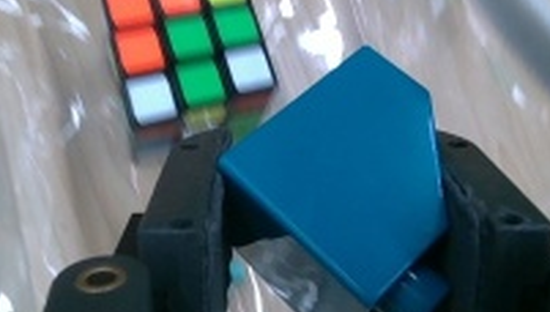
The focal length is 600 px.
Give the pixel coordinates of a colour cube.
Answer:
(187, 50)

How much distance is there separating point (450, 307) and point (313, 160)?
0.029 metres

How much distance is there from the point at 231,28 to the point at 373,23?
4.25 inches

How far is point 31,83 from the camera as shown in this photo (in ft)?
0.852

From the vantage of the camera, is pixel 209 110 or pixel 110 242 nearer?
pixel 209 110

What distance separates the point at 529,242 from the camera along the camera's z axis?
71mm

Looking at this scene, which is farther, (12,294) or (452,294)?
(12,294)

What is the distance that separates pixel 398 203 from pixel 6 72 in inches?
8.80

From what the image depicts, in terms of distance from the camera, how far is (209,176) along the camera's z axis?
0.283ft

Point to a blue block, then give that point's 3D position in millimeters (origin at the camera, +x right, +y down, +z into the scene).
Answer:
(340, 190), at (10, 5, 88)

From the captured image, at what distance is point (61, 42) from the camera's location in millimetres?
268

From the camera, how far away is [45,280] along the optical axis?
238 mm

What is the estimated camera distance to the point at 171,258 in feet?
0.236

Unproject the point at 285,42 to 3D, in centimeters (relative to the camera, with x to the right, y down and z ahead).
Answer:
(0.5, -5.6, 29.0)

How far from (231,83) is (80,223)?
9.0 cm

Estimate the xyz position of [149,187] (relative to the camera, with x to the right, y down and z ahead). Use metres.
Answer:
(-0.054, 0.013, 0.256)

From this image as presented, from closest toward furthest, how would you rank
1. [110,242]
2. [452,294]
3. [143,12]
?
[452,294], [143,12], [110,242]

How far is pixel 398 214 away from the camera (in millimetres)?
86

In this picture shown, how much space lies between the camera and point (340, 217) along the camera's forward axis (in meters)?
0.086
